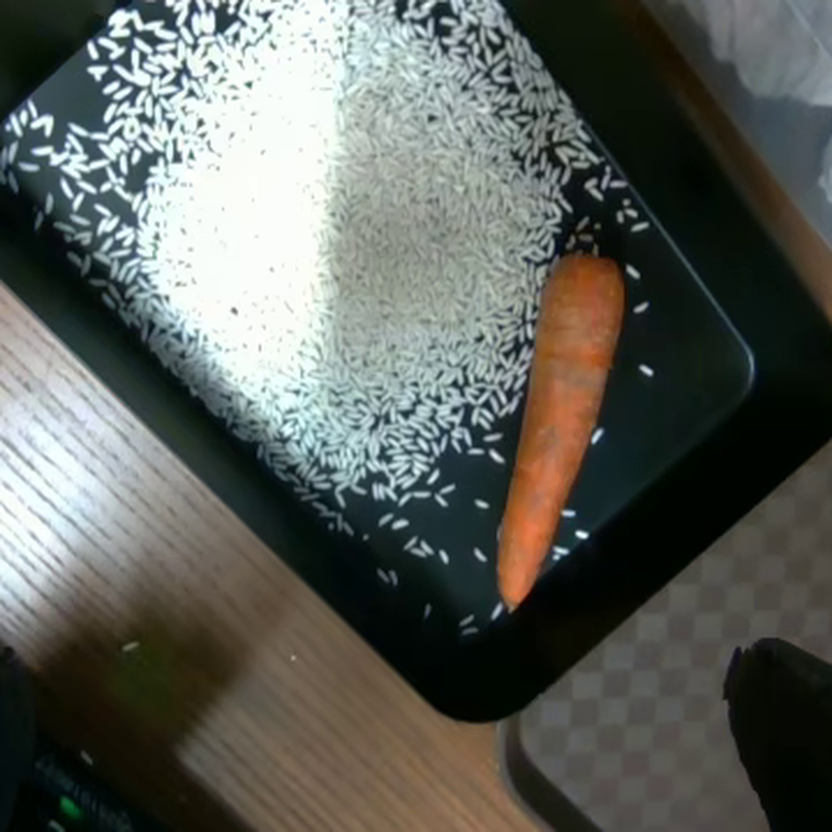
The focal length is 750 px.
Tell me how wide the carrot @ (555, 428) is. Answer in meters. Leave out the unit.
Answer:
0.024
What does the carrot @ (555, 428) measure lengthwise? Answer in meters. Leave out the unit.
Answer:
0.123
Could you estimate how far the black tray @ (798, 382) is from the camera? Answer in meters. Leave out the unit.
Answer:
0.273
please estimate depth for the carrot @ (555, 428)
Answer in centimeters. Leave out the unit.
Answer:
26.1
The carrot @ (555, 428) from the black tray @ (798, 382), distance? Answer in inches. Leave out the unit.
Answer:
3.7
